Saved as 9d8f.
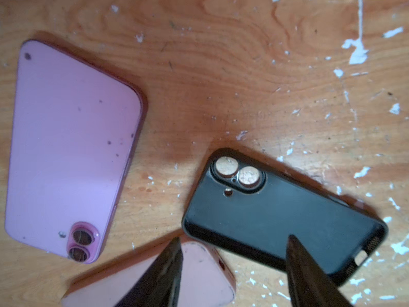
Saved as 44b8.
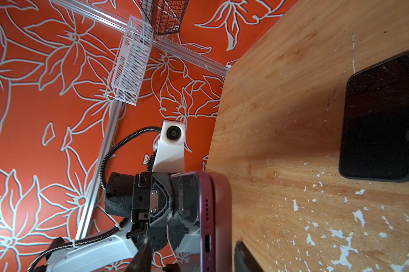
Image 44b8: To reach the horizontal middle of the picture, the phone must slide left.
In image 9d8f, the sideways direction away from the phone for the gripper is right.
